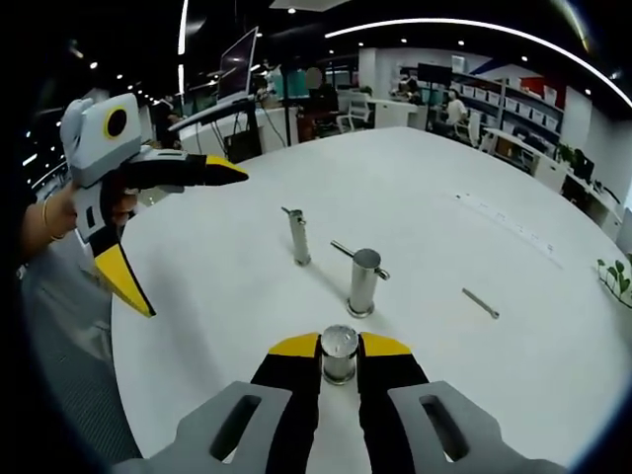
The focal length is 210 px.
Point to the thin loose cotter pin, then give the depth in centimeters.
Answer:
(481, 303), 17.1 centimeters

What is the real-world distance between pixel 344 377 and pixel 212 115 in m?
0.622

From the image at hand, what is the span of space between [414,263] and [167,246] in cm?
35.3

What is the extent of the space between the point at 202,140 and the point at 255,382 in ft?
6.612

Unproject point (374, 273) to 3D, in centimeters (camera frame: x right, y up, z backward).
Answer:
(3.1, -2.2, -14.0)

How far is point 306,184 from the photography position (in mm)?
378

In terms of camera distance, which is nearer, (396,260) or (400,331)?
(400,331)

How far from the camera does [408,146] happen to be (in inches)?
23.18

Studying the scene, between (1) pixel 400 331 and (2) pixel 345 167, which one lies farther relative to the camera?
(2) pixel 345 167

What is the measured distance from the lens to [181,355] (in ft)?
0.453

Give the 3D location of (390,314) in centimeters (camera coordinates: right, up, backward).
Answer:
(5.6, -6.7, -17.6)

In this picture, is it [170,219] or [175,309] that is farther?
[170,219]

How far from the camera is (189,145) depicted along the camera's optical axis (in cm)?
141.1

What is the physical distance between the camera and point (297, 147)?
575mm

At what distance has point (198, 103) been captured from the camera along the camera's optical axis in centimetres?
311.1

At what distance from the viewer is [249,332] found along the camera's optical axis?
165 millimetres

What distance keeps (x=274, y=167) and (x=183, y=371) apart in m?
0.441

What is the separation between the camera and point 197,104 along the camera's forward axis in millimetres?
3110
